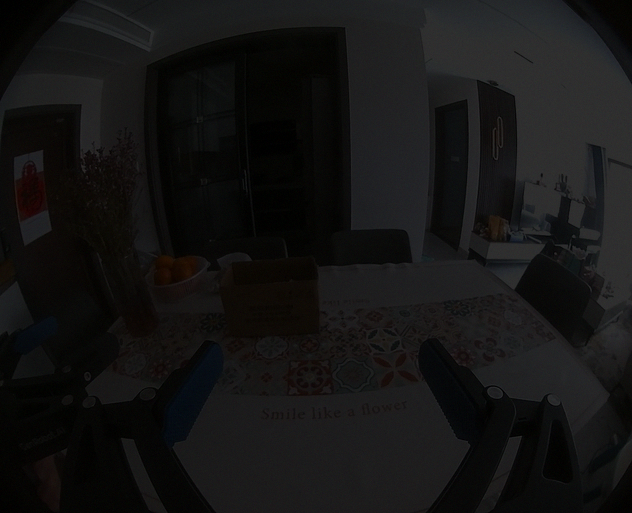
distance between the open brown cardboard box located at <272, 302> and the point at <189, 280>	0.39 m
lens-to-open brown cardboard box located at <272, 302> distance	0.56 m
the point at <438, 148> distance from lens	3.20 m
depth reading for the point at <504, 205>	2.42 m
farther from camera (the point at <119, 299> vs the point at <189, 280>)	the point at <189, 280>
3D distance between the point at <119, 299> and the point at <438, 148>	4.19 m
